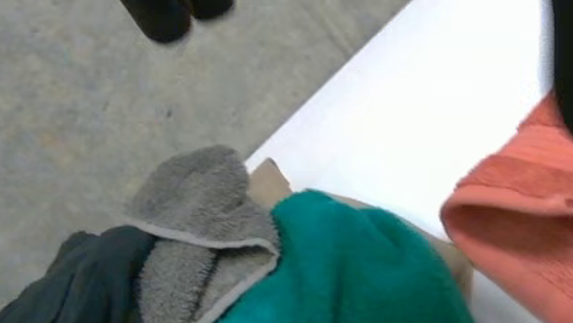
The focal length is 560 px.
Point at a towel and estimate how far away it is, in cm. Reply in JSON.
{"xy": [218, 246], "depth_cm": 33.8}
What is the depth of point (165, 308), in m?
0.308
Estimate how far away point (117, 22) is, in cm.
59.2
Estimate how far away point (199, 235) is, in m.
0.340
